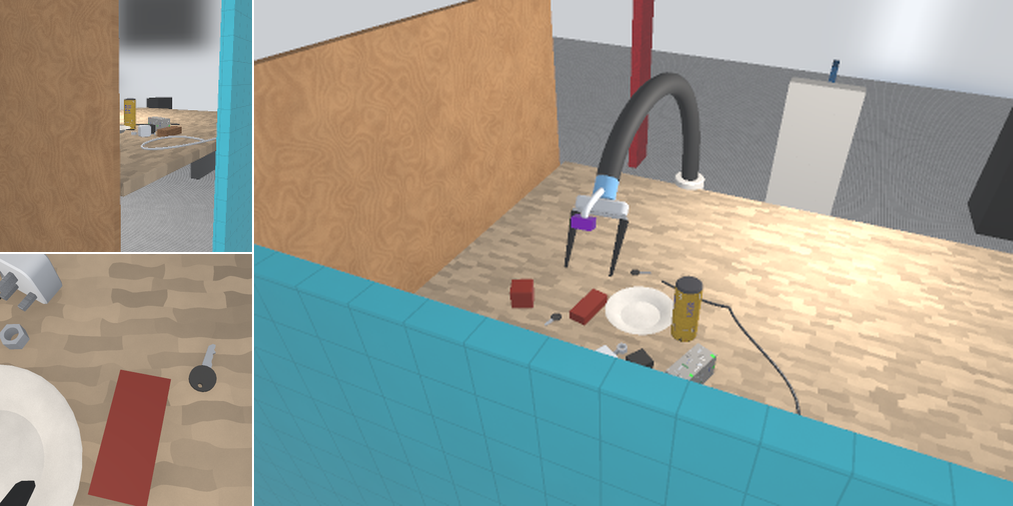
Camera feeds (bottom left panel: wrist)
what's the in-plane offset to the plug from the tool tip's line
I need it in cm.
left: 9.3, up: 8.1
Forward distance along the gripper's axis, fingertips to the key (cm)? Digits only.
10.6
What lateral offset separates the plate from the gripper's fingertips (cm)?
left: 9.1
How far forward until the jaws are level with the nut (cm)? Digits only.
13.7
